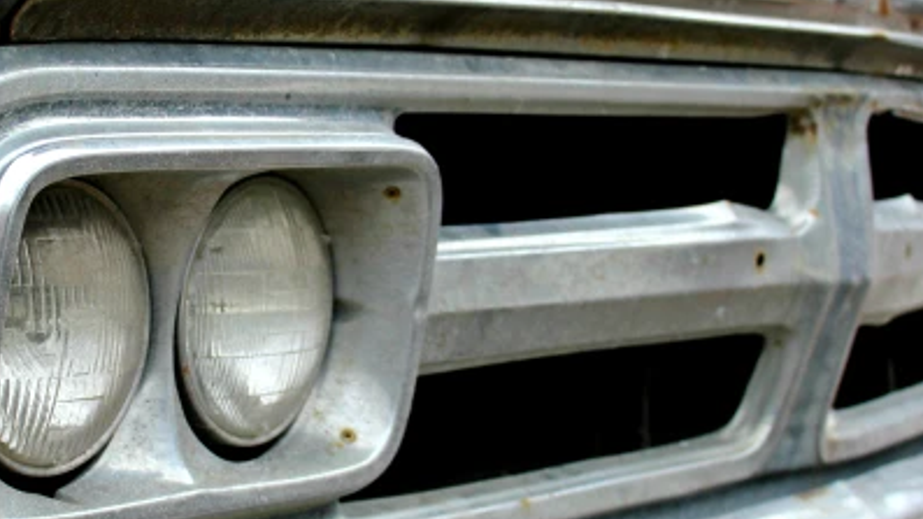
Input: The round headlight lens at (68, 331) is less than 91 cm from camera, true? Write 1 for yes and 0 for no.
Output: 0
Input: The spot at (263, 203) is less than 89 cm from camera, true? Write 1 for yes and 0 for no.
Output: 0
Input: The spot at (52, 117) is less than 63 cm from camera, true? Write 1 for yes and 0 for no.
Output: 0
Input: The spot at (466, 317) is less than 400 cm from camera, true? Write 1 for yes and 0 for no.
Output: 1
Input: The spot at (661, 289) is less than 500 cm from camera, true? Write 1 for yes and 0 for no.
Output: 1
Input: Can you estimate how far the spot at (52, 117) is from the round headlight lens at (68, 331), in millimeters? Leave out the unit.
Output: 122
